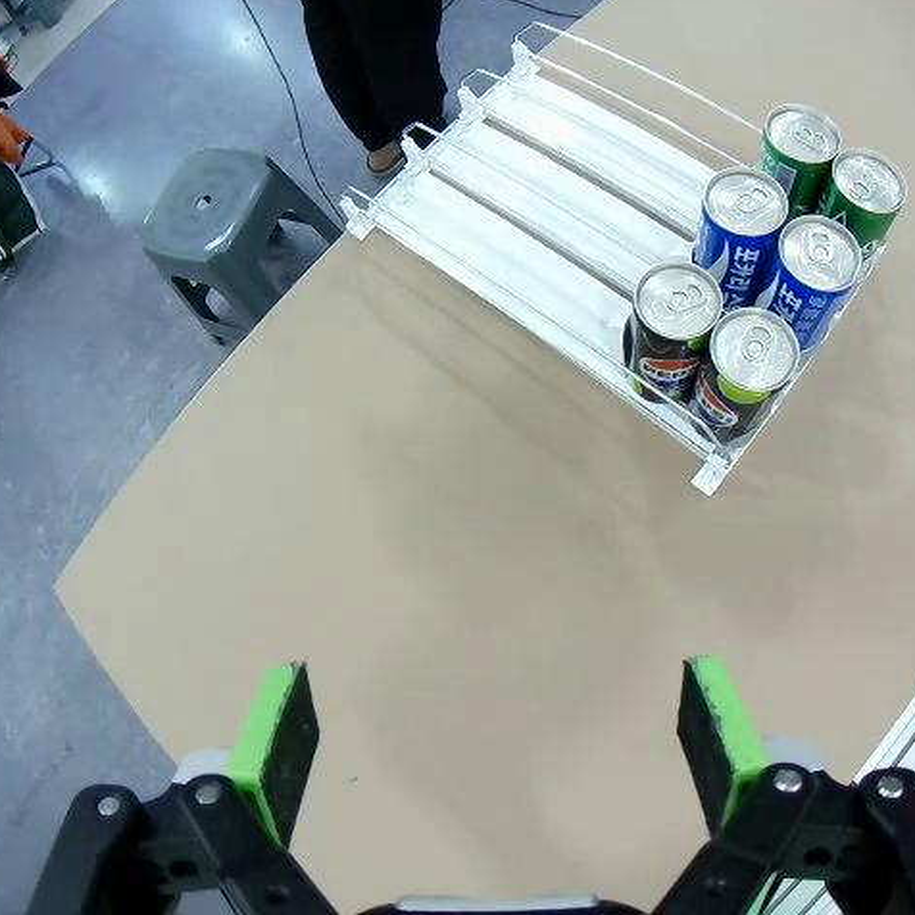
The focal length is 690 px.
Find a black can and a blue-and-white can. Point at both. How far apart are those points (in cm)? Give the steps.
Black can: at (677, 304), depth ~ 38.9 cm
Blue-and-white can: at (746, 208), depth ~ 37.7 cm
Offset in the image plane ~ 7.3 cm
Depth offset = 38.9 - 37.7 = 1.2 cm
Distance = sqrt(offset in the image plane**2 + depth offset**2) = sqrt(7.3**2 + 1.2**2) = 7.4 cm
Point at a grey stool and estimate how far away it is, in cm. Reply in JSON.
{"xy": [216, 214], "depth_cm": 120.0}
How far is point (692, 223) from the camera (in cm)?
52.7
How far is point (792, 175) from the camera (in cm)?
39.4
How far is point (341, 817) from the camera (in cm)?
45.9
